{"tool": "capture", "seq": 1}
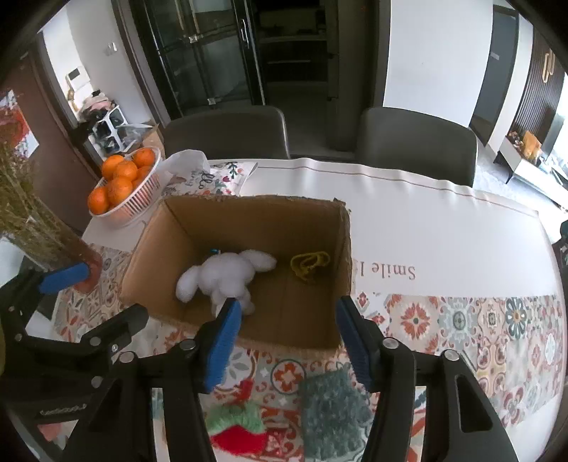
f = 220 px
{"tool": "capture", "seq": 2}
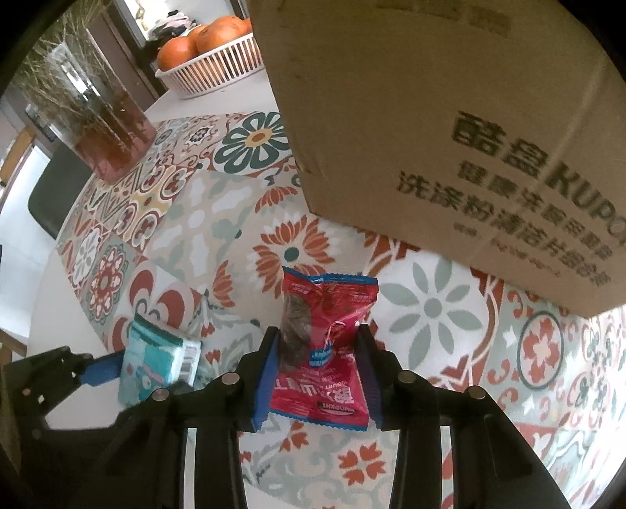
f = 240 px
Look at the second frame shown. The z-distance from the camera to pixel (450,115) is 54 mm.
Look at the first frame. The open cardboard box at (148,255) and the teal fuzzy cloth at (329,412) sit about 304 mm from each other.
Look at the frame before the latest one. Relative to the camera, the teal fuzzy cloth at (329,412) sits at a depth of 215 mm.
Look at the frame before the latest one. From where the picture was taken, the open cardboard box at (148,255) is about 235 mm away.
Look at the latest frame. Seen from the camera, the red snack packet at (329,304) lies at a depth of 105 mm.
